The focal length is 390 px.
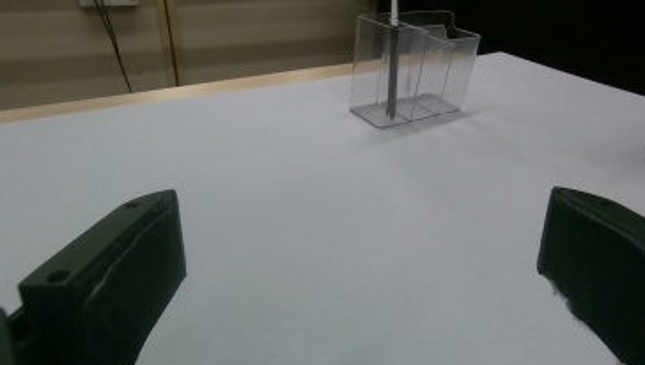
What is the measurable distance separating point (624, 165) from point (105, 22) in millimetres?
1421

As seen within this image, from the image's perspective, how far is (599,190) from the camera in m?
0.323

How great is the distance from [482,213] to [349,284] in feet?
0.417

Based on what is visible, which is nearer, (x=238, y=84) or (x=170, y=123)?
(x=170, y=123)

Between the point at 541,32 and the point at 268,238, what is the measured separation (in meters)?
1.187

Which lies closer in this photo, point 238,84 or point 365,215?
point 365,215

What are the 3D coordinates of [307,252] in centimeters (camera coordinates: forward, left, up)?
(24.1, 0.9, -4.4)

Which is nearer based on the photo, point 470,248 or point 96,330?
point 96,330

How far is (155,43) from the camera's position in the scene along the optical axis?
4.522 ft

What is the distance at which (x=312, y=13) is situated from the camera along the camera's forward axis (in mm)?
1698

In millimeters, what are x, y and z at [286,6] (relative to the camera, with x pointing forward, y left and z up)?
(1607, 152, 742)

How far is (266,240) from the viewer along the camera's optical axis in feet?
0.817

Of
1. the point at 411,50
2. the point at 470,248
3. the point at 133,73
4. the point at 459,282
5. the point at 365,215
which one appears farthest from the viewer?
the point at 133,73

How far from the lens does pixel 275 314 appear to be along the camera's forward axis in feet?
0.662

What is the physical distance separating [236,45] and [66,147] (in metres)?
1.357

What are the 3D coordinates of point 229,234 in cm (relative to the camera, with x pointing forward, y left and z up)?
(25.0, 6.0, -3.4)

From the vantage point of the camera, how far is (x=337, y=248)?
24.6 centimetres

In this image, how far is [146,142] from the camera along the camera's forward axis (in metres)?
0.344

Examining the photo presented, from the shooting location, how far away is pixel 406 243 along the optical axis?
25.4 cm

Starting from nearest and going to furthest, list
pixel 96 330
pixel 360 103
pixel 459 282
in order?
pixel 96 330, pixel 459 282, pixel 360 103

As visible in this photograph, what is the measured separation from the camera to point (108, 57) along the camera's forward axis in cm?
129.9

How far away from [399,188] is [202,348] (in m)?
0.187

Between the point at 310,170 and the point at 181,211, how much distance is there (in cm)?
10.8
